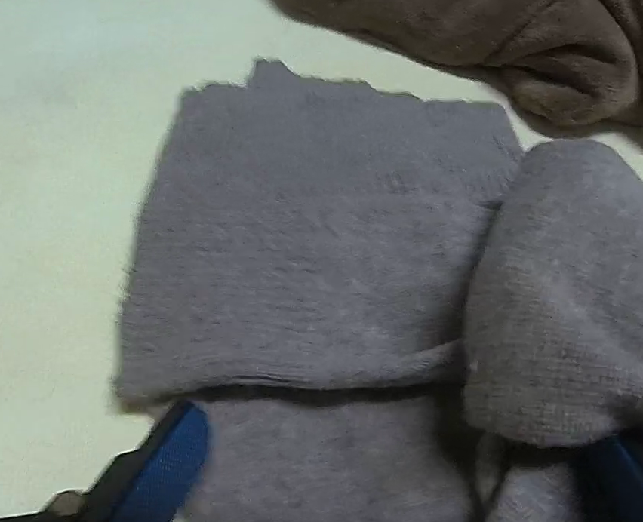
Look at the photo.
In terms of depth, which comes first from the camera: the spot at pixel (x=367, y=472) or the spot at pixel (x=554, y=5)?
spot at pixel (x=367, y=472)
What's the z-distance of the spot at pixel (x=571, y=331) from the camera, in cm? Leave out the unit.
9.7
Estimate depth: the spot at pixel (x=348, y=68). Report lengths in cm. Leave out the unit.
25.0
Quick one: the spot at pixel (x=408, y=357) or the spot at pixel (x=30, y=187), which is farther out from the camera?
spot at pixel (x=30, y=187)
